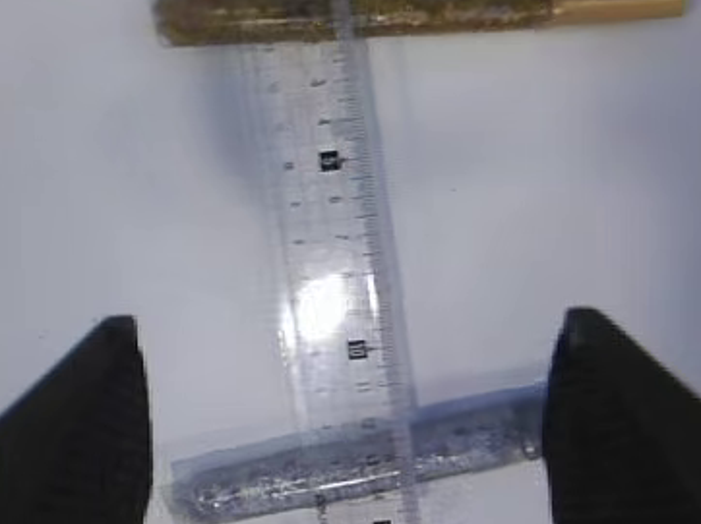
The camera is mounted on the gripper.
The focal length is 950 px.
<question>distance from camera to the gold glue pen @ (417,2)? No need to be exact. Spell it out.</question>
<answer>Two hundred thirty-two millimetres</answer>
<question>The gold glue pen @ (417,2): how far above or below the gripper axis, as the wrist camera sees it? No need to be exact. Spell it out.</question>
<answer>Up eight millimetres</answer>
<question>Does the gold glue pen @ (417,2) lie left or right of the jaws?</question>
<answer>Right</answer>
